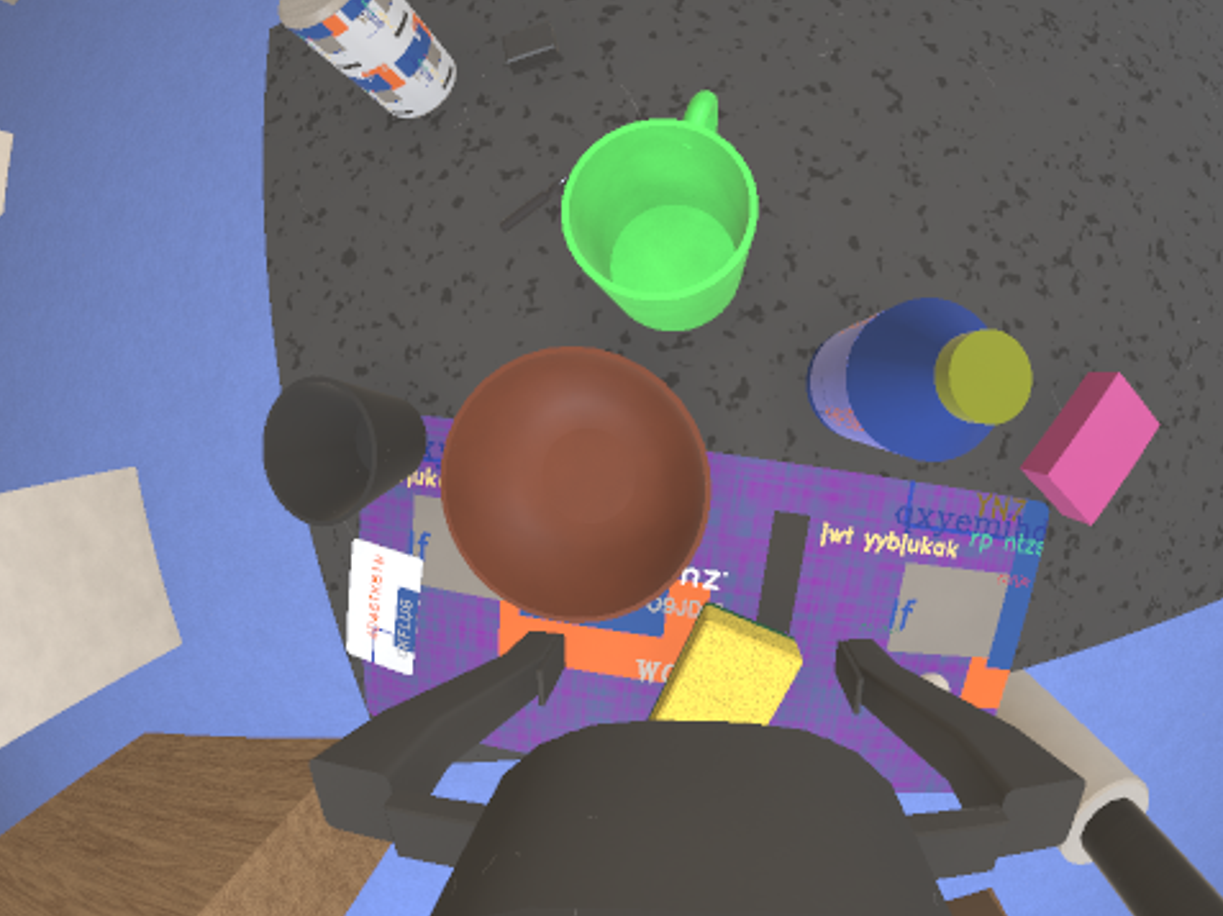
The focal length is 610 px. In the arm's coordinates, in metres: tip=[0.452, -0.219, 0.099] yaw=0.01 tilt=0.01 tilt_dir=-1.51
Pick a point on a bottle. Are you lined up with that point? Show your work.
Bottle: pixel (911, 381)
Going straight down, the gripper lands at: (703, 519)
Error right in the picture ≈ 0.071 m
Error up in the picture ≈ 0.079 m
Picture right, in the arm's axes = (cos(yaw), sin(yaw)) = (cos(0.01), sin(0.01)) = (1.000, 0.010)
Picture up, in the arm's axes = (-sin(yaw), cos(yaw)) = (-0.010, 1.000)
Move = error right × picture right + error up × picture up = 0.071 × (1.000, 0.010) + 0.079 × (-0.010, 1.000) = (0.070, 0.080) m
Goal = tip + move = (0.452, -0.219) + (0.070, 0.080) = (0.522, -0.139) m
Length of the move = √(0.070² + 0.080²) = 0.106 m
Lined up (within 0.02 m)? 0.106 ≥ 0.02, so no
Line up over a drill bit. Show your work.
Drill bit: pixel (532, 203)
Going straight down, the gripper lands at: (703, 519)
Error right in the picture ≈ -0.103 m
Error up in the picture ≈ 0.183 m
Picture right, in the arm's axes = (cos(yaw), sin(yaw)) = (cos(0.01), sin(0.01)) = (1.000, 0.010)
Picture up, in the arm's axes = (-sin(yaw), cos(yaw)) = (-0.010, 1.000)
Move = error right × picture right + error up × picture up = -0.103 × (1.000, 0.010) + 0.183 × (-0.010, 1.000) = (-0.105, 0.182) m
Goal = tip + move = (0.452, -0.219) + (-0.105, 0.182) = (0.347, -0.037) m
Length of the move = √((-0.105)² + 0.182²) = 0.210 m
Lined up already (within 0.02 m)? 0.210 ≥ 0.02, so no
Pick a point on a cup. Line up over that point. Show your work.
Cup: pixel (337, 447)
Going straight down, the gripper lands at: (703, 519)
Error right in the picture ≈ -0.224 m
Error up in the picture ≈ 0.042 m
Picture right, in the arm's axes = (cos(yaw), sin(yaw)) = (cos(0.01), sin(0.01)) = (1.000, 0.010)
Picture up, in the arm's axes = (-sin(yaw), cos(yaw)) = (-0.010, 1.000)
Move = error right × picture right + error up × picture up = -0.224 × (1.000, 0.010) + 0.042 × (-0.010, 1.000) = (-0.224, 0.040) m
Goal = tip + move = (0.452, -0.219) + (-0.224, 0.040) = (0.228, -0.179) m
Length of the move = √((-0.224)² + 0.040²) = 0.228 m
Lined up already (within 0.02 m)? 0.228 ≥ 0.02, so no
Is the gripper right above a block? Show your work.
Block: pixel (1090, 445)
Going straight down, the gripper lands at: (703, 519)
Error right in the picture ≈ 0.228 m
Error up in the picture ≈ 0.055 m
Picture right, in the arm's axes = (cos(yaw), sin(yaw)) = (cos(0.01), sin(0.01)) = (1.000, 0.010)
Picture up, in the arm's axes = (-sin(yaw), cos(yaw)) = (-0.010, 1.000)
Move = error right × picture right + error up × picture up = 0.228 × (1.000, 0.010) + 0.055 × (-0.010, 1.000) = (0.227, 0.057) m
Goal = tip + move = (0.452, -0.219) + (0.227, 0.057) = (0.679, -0.162) m
Length of the move = √(0.227² + 0.057²) = 0.234 m
Lined up (within 0.02 m)? 0.234 ≥ 0.02, so no
